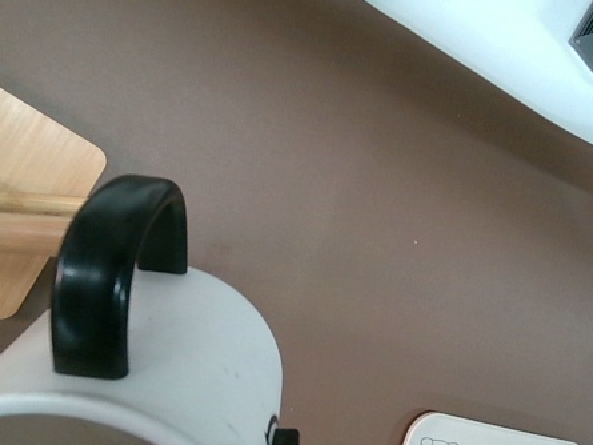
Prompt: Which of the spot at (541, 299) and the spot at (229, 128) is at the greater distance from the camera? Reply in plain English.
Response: Depth comparison of the spot at (541, 299) and the spot at (229, 128): the farther is the spot at (541, 299).

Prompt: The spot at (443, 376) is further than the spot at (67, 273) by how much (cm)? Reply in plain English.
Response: Depth-wise, the spot at (443, 376) exceeds the spot at (67, 273) by 48.7 cm.

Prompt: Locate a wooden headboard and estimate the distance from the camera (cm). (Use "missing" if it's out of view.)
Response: missing

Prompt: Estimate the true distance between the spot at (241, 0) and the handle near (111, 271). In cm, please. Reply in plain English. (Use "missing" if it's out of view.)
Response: Straight-line distance, the spot at (241, 0) to the handle near (111, 271): 41.7 cm.

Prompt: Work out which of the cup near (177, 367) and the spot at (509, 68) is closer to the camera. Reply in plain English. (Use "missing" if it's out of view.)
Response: In this photo, of the cup near (177, 367) and the spot at (509, 68), the one closer to the camera is the cup near (177, 367).

